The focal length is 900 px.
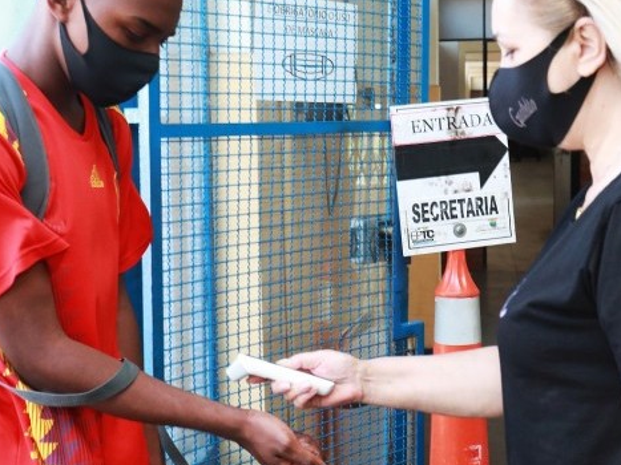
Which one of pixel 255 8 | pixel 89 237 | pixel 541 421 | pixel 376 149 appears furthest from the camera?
pixel 376 149

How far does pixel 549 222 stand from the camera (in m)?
15.2

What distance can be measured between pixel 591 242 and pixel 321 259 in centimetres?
178

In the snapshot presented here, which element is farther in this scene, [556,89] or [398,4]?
[398,4]

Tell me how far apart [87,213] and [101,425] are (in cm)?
41

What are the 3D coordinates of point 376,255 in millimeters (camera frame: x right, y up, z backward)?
(235, -82, -3153)

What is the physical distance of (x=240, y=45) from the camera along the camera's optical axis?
2.66m

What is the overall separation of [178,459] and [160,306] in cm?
42

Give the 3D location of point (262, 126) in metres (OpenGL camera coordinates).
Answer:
(-0.14, 0.31, -2.64)

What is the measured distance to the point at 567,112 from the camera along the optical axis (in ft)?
4.61

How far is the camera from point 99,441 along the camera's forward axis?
66.9 inches

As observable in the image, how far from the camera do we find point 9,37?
2.62 metres

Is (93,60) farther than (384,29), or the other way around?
(384,29)

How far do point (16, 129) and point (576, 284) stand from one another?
916mm

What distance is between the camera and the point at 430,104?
3001 millimetres

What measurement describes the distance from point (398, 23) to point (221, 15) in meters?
0.76

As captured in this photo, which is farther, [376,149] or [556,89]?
[376,149]

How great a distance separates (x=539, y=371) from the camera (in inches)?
53.1

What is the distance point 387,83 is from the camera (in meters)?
3.13

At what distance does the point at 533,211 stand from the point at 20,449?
16453mm

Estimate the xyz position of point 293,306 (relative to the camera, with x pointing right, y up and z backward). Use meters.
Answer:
(-0.05, -0.24, -2.92)

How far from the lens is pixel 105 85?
1.66 meters

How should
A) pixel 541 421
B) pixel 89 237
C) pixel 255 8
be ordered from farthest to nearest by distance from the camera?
pixel 255 8
pixel 89 237
pixel 541 421
